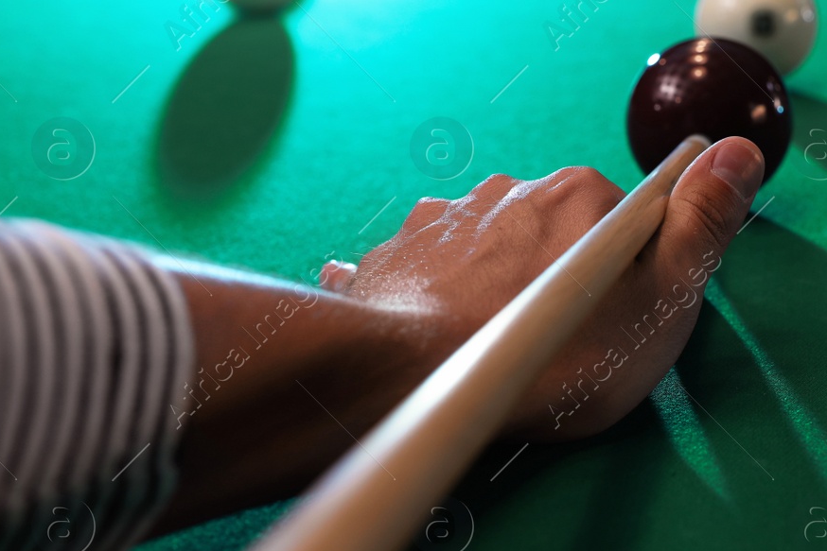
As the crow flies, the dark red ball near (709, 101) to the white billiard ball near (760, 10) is 19 centimetres.
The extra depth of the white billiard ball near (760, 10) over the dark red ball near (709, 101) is 17 centimetres.
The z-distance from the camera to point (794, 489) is 45 centimetres.
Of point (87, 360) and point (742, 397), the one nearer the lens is point (87, 360).
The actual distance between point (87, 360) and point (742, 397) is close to 21 centimetres.
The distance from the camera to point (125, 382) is 40 centimetres.
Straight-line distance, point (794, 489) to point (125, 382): 19 centimetres.
